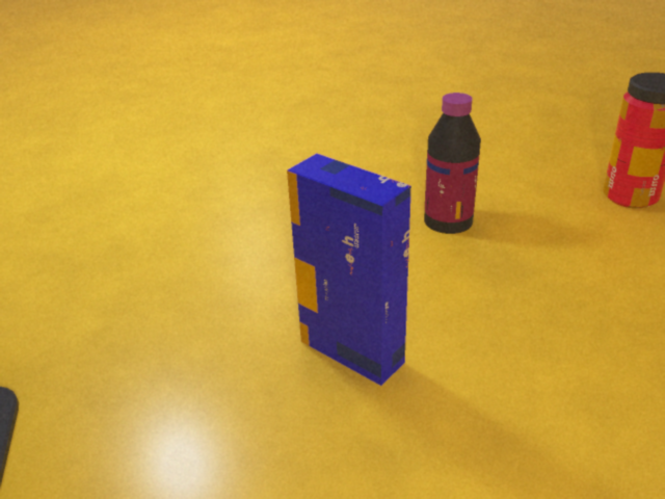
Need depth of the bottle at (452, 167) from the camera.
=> 68.8cm
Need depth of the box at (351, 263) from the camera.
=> 50.2cm
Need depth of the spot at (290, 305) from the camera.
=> 64.3cm
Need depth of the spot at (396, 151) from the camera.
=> 90.5cm
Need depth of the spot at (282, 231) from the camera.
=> 75.1cm
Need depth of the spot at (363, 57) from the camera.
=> 122.3cm
